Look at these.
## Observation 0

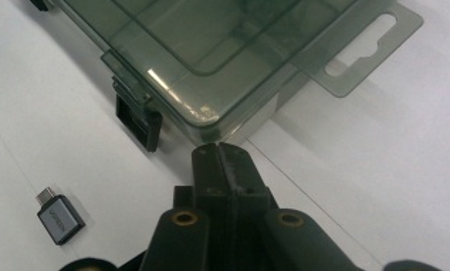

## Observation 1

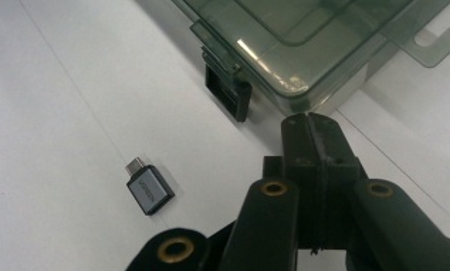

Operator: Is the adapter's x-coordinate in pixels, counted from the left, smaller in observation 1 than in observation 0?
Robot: no
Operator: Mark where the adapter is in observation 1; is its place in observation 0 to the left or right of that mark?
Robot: left
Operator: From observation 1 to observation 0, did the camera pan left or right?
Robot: right
